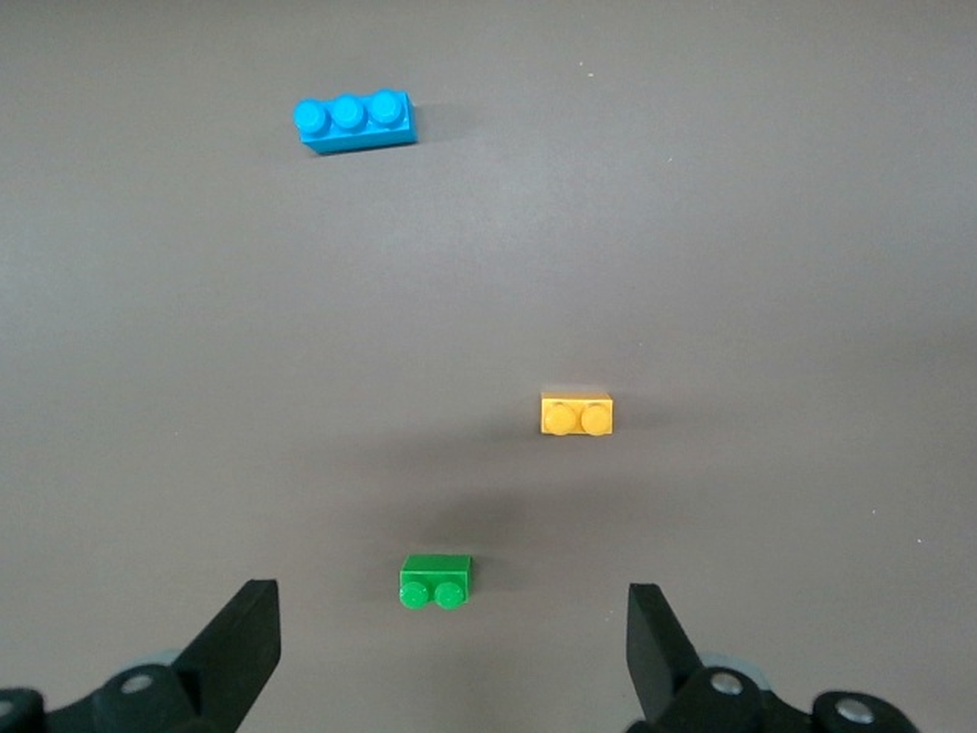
Teleop here, how wide is the yellow block so I can set the jaws? Roughly is fine.
The yellow block: about 3 centimeters.
Quick check: width of the green brick at column 435, row 582? Roughly is fine.
It measures about 6 centimeters.
The yellow block, length end to end? Roughly is fine.
Probably 6 centimeters.
Please determine how far apart the yellow block at column 579, row 416 and the blue brick at column 354, row 121 are. Roughly is fine.
Best guess: 31 centimeters.
